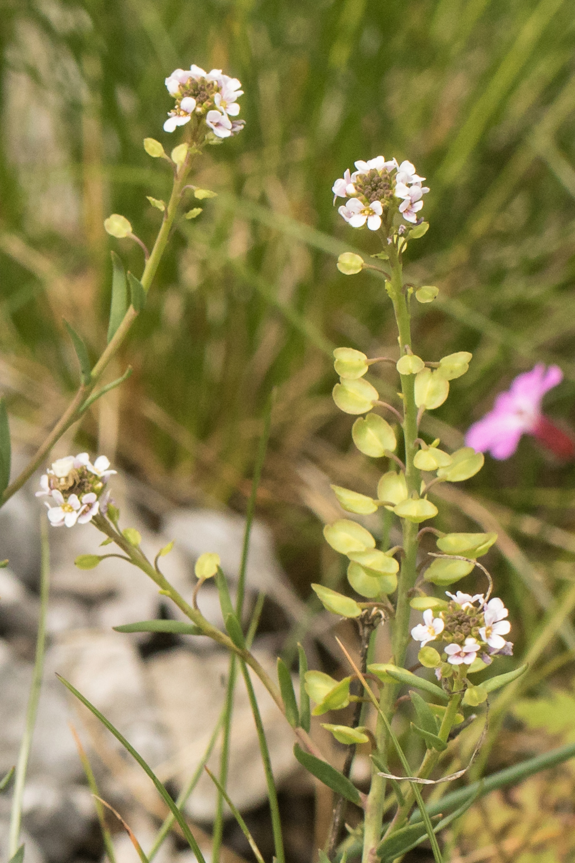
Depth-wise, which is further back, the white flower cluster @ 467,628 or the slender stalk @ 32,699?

the slender stalk

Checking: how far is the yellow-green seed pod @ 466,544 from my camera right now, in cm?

13.9 centimeters or so.

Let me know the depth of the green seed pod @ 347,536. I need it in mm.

Estimated at 144 millimeters.

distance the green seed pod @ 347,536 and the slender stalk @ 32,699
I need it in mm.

Roughly 64 millimeters in a straight line.

